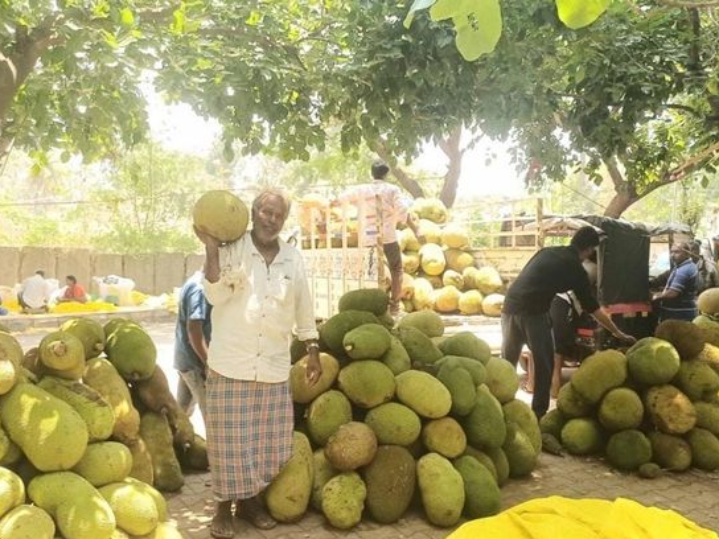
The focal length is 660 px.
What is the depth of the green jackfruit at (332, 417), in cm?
404.7
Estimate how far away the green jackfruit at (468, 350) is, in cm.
485.2
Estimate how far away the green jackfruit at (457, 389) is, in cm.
427.3
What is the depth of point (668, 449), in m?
4.781
